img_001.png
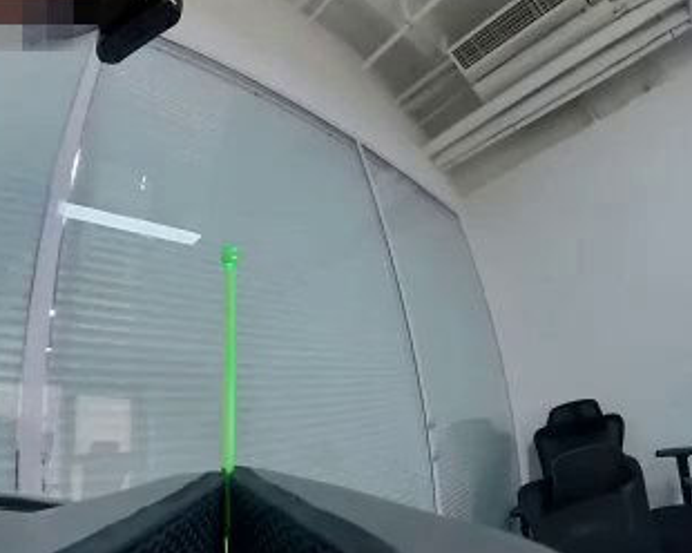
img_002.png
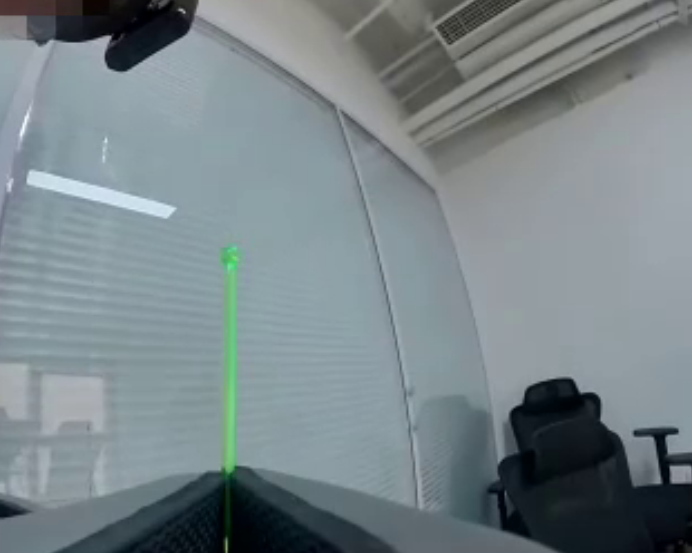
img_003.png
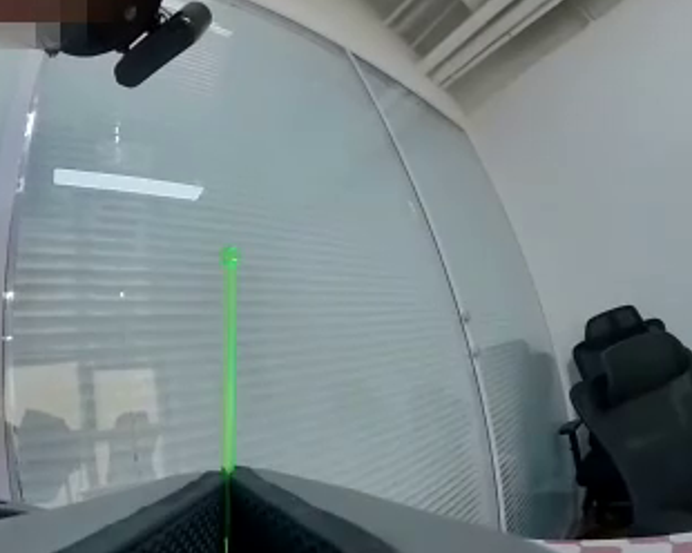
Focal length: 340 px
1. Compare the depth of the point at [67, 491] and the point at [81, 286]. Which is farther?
the point at [81, 286]
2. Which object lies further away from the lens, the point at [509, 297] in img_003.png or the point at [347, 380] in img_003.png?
the point at [509, 297] in img_003.png
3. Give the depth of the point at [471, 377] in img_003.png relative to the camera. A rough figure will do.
96 cm
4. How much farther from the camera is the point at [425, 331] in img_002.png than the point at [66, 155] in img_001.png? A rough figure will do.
84 cm
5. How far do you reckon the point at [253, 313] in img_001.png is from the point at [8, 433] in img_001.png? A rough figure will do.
51 cm
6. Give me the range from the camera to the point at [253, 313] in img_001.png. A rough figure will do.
70 cm
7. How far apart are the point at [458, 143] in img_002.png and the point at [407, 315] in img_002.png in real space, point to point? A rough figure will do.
178 cm
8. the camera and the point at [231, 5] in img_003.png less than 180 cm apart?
yes
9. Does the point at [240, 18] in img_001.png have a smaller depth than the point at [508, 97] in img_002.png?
yes
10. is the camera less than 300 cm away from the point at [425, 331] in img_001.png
yes
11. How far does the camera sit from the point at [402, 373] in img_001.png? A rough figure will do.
107 cm
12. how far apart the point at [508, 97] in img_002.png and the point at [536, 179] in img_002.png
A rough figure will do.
53 cm
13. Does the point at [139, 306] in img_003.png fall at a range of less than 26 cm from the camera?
no
